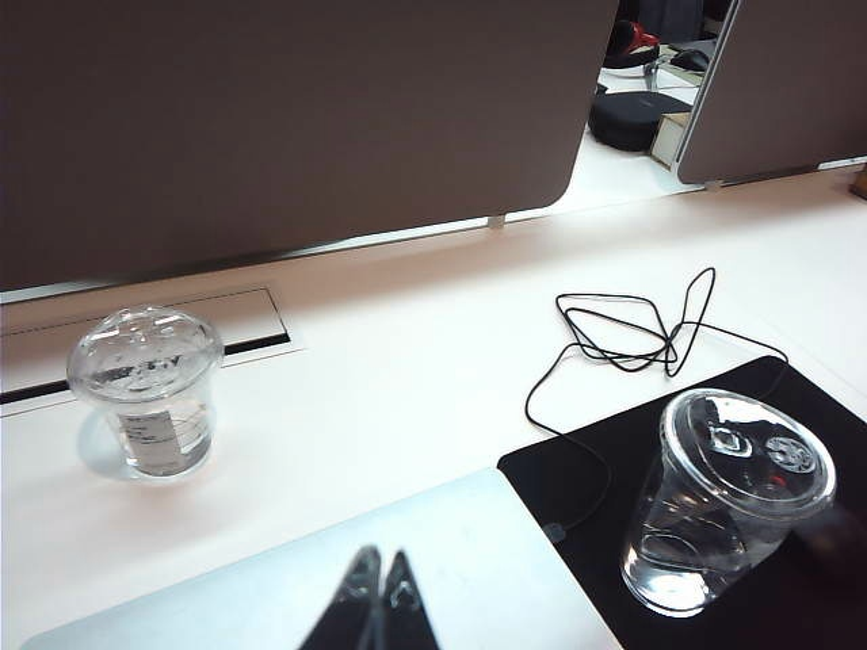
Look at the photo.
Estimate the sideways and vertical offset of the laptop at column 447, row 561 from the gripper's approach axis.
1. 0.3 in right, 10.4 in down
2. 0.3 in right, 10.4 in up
1
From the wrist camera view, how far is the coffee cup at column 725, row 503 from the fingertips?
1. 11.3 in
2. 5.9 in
1
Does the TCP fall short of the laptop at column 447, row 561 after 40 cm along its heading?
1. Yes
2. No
2
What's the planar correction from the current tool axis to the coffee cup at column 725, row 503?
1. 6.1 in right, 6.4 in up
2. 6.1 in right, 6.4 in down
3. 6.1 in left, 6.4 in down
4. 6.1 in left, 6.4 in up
2
